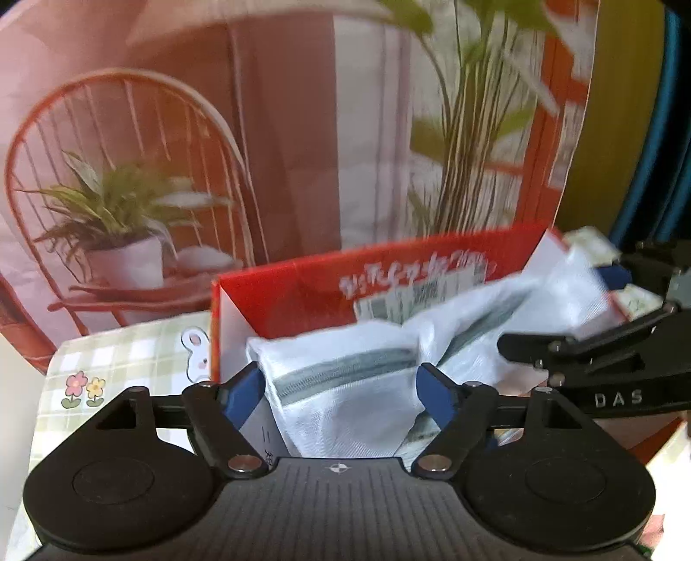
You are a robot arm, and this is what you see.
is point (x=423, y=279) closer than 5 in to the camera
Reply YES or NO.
NO
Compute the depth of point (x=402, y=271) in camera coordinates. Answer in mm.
251 mm
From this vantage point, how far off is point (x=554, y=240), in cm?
24.9 cm
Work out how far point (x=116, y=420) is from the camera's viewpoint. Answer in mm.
71 mm
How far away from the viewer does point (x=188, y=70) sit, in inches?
9.9 in
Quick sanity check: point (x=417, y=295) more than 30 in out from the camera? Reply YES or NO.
NO
